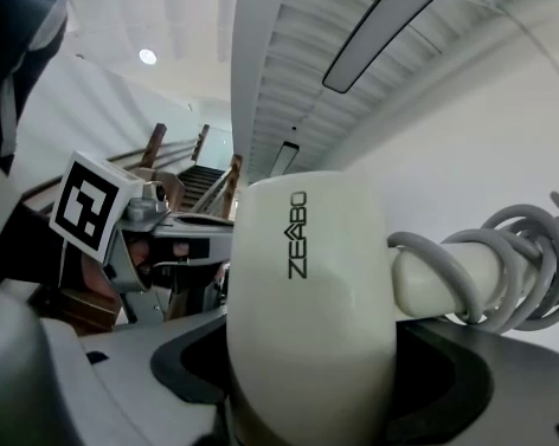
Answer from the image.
Q: From where this photo was taken, how far away is the point at (x=379, y=256)? (in centimetres) Just the number.
A: 6.1
Q: From this vantage point, how far off is the point at (x=415, y=196)? (in centimetres) Just the number.
A: 77.5
Q: What's the distance from my viewpoint to the point at (x=300, y=247)? (in centimetres) Just the number.
A: 6.3
Q: Work out whether the point at (x=286, y=278) or the point at (x=436, y=136) is the more distant one.
A: point at (x=436, y=136)
Q: Find the distance between the point at (x=436, y=136) and the point at (x=456, y=153). (in centimetres) Just the number.
A: 18.5
